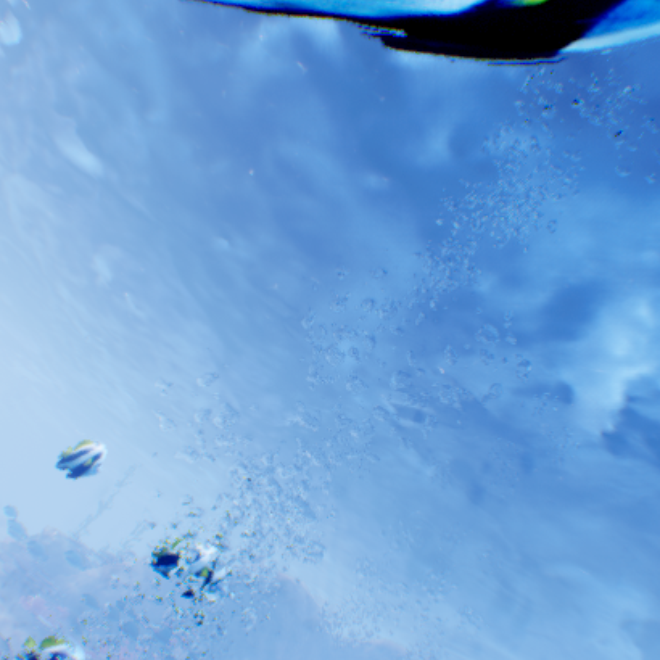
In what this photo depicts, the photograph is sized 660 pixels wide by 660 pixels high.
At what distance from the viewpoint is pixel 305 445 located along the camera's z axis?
73.5 ft

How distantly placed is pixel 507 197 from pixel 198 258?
1108 centimetres

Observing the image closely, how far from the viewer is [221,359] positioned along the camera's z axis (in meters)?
22.0

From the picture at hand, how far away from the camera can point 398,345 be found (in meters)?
14.3

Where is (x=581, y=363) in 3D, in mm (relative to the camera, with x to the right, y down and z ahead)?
(5377, 761, 10984)

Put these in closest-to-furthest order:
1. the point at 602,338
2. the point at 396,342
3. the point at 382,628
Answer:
the point at 602,338, the point at 396,342, the point at 382,628

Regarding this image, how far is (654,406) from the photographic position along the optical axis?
10542mm

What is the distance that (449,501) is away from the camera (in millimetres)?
17917

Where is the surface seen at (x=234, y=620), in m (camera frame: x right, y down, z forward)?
(-4.38, 13.34, 22.08)

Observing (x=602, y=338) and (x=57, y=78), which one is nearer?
(x=602, y=338)

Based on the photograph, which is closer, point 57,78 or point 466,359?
point 466,359

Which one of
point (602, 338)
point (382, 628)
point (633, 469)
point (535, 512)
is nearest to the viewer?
point (602, 338)

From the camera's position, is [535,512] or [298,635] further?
[298,635]

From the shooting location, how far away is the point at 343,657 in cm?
2223

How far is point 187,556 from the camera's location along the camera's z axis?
3960 millimetres

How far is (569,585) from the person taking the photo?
16649 millimetres

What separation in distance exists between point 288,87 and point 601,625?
1940 cm

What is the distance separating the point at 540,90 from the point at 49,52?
13.9m

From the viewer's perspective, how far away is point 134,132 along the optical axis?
51.1ft

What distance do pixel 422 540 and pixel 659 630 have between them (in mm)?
8897

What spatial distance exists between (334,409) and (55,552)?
42.7 feet

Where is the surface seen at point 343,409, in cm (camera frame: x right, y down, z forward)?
(50, 296, 1837)

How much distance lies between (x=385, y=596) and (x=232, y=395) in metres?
16.5
